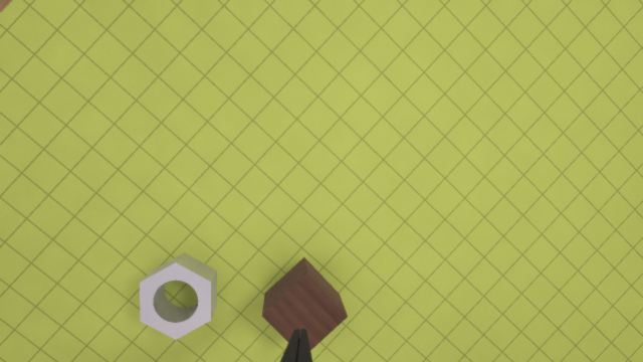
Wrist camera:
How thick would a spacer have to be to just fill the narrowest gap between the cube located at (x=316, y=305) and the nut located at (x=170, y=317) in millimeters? 29
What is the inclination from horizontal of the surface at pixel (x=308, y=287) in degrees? 1
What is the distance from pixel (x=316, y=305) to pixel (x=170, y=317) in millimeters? 85
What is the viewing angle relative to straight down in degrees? 8
